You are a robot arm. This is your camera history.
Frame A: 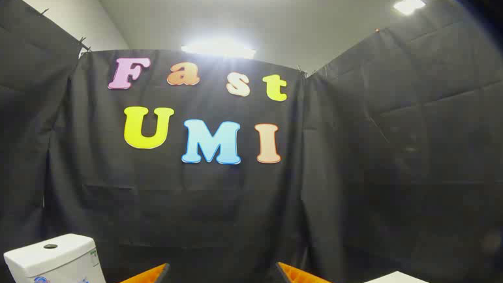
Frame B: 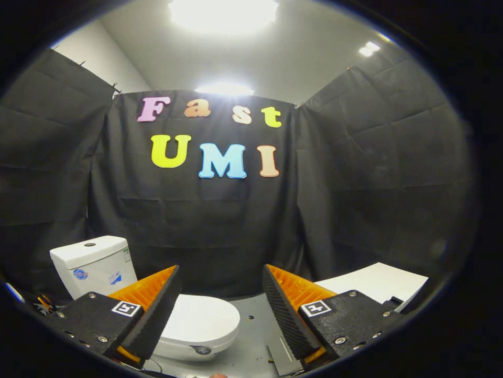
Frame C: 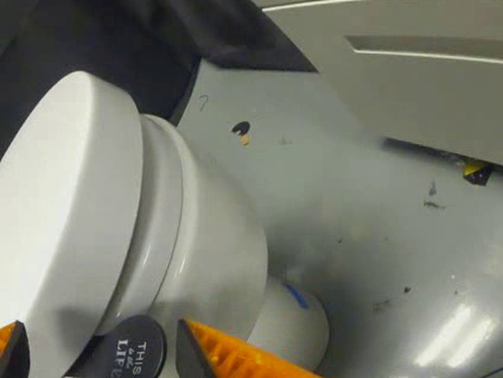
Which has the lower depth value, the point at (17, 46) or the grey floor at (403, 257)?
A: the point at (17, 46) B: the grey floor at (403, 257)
B
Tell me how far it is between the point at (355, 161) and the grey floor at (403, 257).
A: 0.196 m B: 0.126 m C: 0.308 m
A
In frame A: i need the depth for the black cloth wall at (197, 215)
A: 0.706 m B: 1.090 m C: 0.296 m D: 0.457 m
B
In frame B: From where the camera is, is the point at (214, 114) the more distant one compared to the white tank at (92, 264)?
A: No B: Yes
B
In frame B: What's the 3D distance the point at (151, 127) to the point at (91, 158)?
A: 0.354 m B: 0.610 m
B
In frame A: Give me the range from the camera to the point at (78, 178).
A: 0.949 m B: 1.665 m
A
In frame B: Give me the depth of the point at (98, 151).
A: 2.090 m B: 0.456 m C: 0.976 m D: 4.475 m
C
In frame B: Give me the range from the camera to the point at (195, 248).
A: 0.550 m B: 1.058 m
B
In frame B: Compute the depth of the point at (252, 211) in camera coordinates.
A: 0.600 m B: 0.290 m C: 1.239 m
C
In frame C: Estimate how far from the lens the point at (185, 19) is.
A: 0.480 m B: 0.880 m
B
